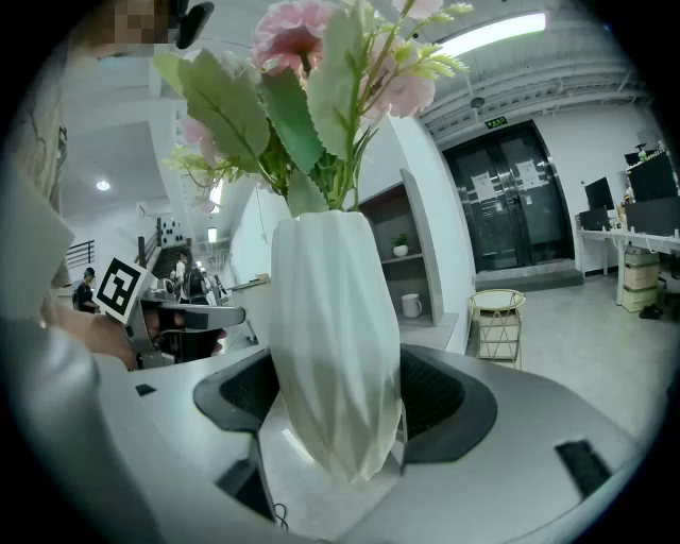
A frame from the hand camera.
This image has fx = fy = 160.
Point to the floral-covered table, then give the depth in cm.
I can't tell, because I don't see any floral-covered table.
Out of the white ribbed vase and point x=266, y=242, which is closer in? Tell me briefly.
That would be the white ribbed vase.
